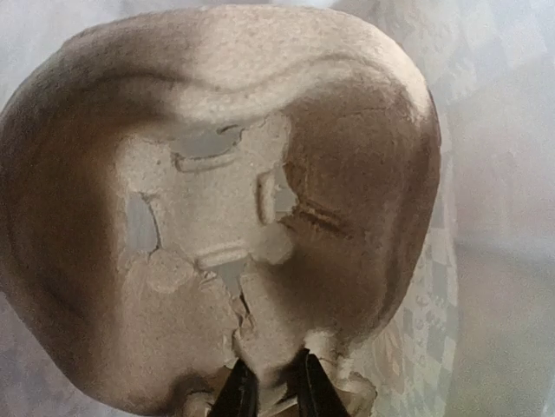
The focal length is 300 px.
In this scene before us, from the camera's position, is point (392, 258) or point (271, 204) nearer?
point (392, 258)

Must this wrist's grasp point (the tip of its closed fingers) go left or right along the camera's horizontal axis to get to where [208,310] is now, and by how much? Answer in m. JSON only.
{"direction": "left", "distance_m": 0.024}

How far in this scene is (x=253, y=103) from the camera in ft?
0.199

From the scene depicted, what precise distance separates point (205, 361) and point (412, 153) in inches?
3.45

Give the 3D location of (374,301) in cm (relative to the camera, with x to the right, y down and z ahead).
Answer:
(3.2, 2.8, 8.4)

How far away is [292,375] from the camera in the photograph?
81mm

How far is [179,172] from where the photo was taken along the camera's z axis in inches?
3.51

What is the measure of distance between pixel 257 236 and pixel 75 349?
7.1 centimetres

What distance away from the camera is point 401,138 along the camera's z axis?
6.4 centimetres

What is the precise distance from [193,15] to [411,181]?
0.196 ft

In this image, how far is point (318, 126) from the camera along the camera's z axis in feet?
0.258

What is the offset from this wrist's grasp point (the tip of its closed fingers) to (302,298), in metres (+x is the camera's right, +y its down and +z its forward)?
(0.009, -0.023, 0.009)

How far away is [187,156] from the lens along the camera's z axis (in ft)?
0.283

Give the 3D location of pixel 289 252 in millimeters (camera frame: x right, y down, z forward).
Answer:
(7, 16, 109)

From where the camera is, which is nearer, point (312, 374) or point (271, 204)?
point (312, 374)

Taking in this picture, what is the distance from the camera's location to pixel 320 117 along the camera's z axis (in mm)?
75

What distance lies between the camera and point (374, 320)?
0.085 meters

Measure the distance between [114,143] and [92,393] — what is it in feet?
0.243

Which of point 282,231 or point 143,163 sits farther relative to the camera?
point 282,231

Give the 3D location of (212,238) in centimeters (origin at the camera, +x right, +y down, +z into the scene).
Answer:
(-2.0, 1.0, 10.2)

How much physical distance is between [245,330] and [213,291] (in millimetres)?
19

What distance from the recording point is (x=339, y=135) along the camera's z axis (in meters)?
0.075

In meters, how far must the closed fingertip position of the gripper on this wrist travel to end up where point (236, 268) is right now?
0.039
